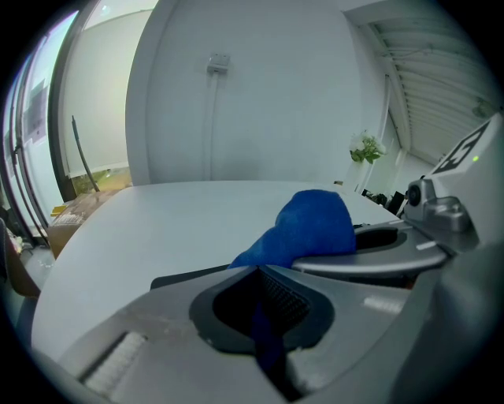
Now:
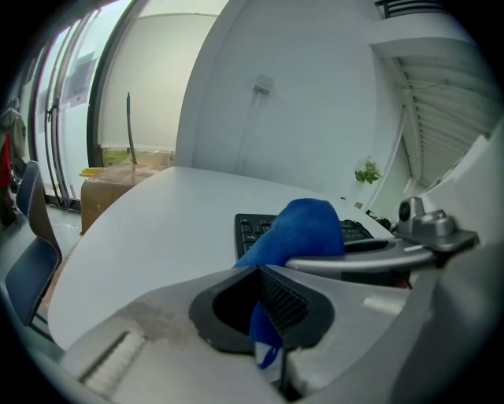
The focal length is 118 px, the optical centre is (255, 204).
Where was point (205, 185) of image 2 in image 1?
[147, 212]
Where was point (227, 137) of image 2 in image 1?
[184, 137]
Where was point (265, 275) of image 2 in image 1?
on the gripper
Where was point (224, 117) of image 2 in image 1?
[175, 114]
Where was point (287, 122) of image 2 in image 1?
[256, 104]
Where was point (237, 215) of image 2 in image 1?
[156, 282]
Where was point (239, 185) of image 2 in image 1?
[198, 198]
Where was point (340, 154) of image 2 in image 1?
[327, 133]
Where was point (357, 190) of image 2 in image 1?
[355, 172]
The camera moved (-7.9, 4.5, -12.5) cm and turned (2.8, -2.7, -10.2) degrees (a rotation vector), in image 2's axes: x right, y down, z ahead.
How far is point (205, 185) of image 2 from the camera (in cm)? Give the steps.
Same point in image 1: (147, 212)
Lens distortion: too large to triangulate
Depth by eye ≈ 35.3 cm
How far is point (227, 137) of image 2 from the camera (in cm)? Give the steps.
Same point in image 1: (184, 137)
Lens distortion: too large to triangulate
Depth by eye ≈ 57.1 cm
